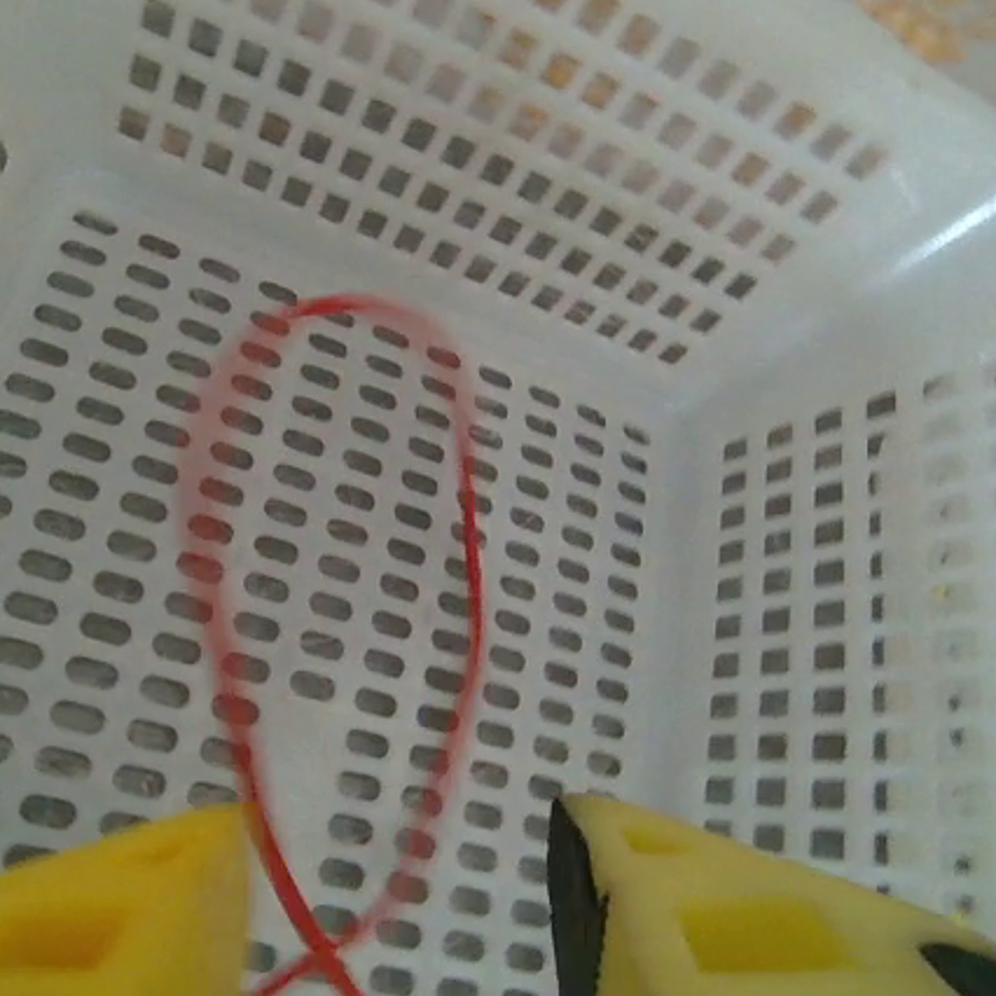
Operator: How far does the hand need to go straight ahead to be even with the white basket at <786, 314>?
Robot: 169 mm ahead.
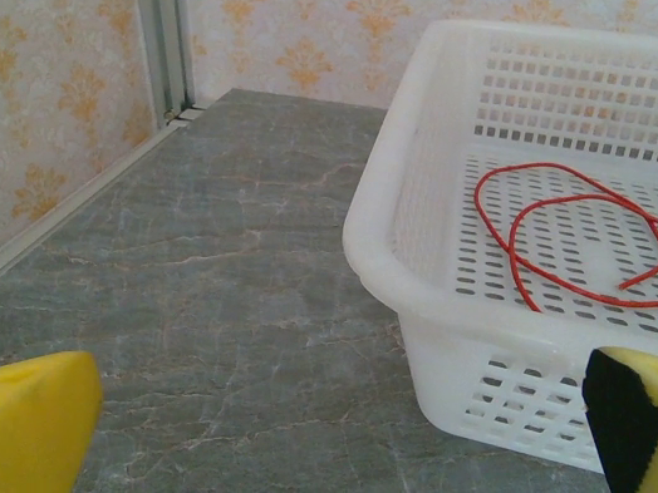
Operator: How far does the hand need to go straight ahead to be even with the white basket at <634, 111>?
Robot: 314 mm ahead.
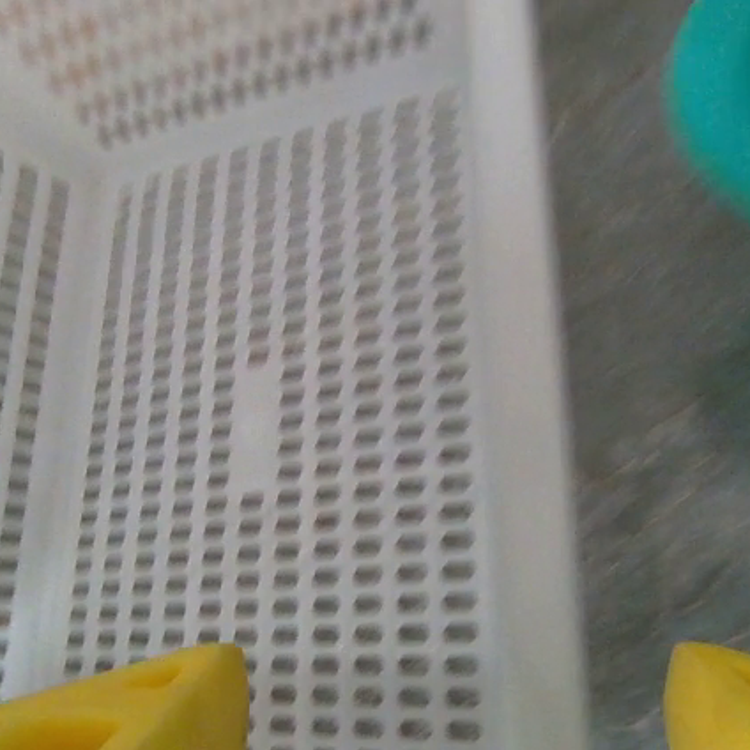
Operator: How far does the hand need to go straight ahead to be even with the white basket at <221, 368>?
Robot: 186 mm ahead.
